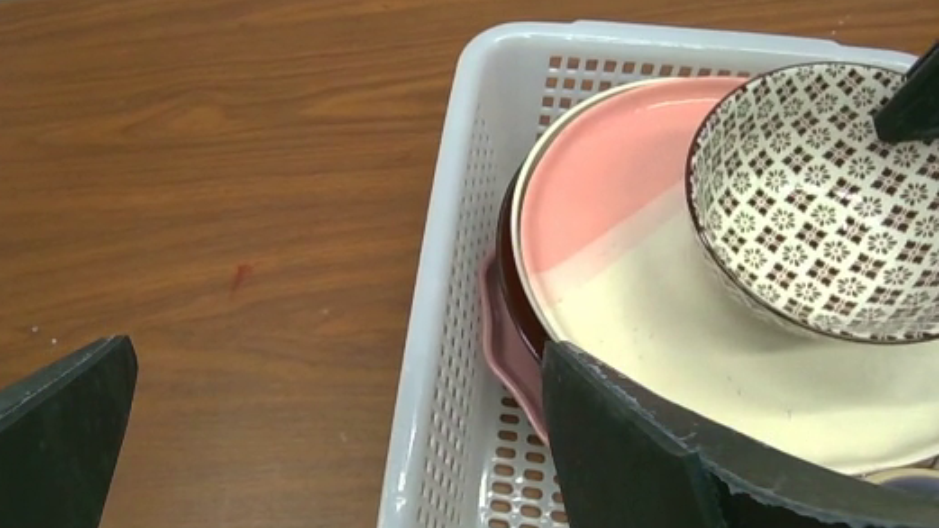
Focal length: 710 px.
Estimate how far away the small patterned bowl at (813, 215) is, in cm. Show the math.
Real span ≈ 10.9 cm
Opposite edges: (811, 65), (811, 330)
Apparent span = 330 - 65 = 265 px
Depth = focal length × real span / apparent span = 710 × 10.9 / 265 = 29.2 cm
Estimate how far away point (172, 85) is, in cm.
54.1
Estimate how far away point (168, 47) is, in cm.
56.2
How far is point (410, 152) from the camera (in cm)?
49.2
